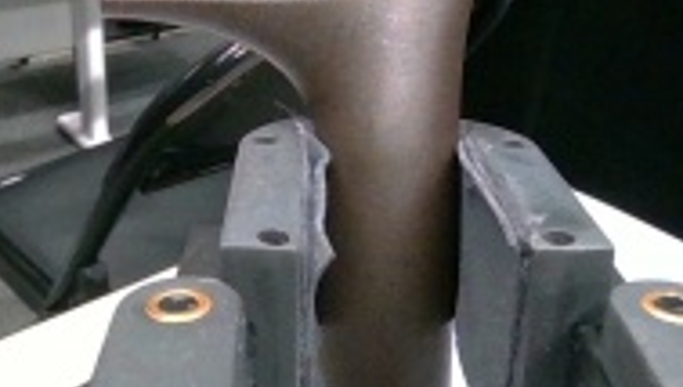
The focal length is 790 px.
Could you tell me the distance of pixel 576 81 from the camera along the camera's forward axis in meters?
1.29

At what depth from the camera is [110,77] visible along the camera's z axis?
2067 mm

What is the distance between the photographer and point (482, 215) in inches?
3.55

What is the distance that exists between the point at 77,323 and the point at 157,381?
0.38 meters

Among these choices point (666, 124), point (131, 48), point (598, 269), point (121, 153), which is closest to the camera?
point (598, 269)

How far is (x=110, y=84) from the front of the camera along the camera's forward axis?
6.644 ft

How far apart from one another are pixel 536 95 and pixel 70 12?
964 millimetres

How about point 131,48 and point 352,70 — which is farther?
point 131,48

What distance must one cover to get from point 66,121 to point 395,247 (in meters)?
1.87

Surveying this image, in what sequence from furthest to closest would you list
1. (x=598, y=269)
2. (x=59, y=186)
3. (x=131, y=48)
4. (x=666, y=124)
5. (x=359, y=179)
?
1. (x=131, y=48)
2. (x=666, y=124)
3. (x=59, y=186)
4. (x=359, y=179)
5. (x=598, y=269)

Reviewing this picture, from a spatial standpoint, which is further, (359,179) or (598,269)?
(359,179)

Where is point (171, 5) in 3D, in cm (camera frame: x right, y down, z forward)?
(-2.1, -2.3, 9.7)

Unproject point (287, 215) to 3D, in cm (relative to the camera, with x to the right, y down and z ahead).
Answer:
(-0.6, 0.2, 8.3)

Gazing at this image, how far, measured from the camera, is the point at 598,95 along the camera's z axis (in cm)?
125.9

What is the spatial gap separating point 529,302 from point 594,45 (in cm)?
125.2

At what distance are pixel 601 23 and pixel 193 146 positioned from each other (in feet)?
2.86

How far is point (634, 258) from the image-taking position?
1.624 ft

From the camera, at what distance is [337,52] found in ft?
0.31

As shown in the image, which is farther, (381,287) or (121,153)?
(121,153)

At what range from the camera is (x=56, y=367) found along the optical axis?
0.39 m

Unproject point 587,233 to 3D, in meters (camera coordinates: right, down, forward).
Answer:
(0.025, 0.004, 0.080)

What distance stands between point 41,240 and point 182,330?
790 mm

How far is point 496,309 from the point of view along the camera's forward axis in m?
0.09
